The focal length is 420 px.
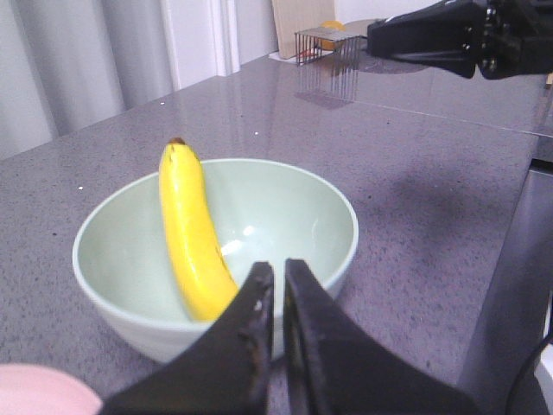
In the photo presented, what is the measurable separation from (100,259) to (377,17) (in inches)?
40.89

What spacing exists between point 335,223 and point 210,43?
657 mm

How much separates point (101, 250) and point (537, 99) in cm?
82.1

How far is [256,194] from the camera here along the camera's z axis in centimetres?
39.8

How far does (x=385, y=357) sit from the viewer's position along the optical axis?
70 mm

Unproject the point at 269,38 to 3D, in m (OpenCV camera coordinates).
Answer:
(-0.019, -0.369, 1.039)

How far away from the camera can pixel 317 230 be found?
0.36m

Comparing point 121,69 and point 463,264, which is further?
point 121,69

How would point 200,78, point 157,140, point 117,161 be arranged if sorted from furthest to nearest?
point 200,78 > point 157,140 > point 117,161

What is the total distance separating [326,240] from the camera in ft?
1.13

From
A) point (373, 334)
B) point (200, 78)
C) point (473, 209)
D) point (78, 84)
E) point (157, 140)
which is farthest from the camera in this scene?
point (200, 78)

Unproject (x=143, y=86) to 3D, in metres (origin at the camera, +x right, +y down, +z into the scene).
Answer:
(-0.247, -0.192, 0.790)

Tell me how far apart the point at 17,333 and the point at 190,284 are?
143mm

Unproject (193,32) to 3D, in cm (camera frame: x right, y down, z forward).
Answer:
(-16.2, -30.7, 83.3)

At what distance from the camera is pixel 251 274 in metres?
0.11

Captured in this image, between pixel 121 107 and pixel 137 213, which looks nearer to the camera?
pixel 137 213

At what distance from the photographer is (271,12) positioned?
1.01 m

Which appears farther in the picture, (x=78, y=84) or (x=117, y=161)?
(x=78, y=84)

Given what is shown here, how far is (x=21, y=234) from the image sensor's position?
439 mm

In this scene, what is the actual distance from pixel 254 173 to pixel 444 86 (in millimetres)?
629

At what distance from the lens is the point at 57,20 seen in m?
0.64

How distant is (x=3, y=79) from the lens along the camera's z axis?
608 millimetres

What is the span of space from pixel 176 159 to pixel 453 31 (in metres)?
0.23
